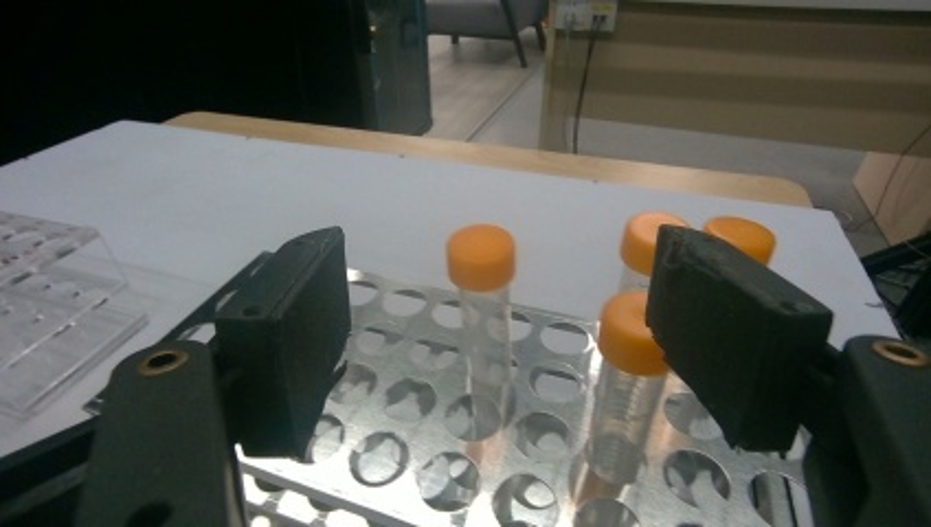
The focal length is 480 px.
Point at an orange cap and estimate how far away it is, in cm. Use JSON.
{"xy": [479, 247], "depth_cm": 14.1}
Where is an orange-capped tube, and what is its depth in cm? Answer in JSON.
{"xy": [747, 236], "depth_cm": 14.5}
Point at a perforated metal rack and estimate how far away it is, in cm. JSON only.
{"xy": [409, 464], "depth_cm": 14.7}
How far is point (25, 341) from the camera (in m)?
0.250
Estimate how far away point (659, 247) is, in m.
0.096
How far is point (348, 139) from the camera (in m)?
0.599
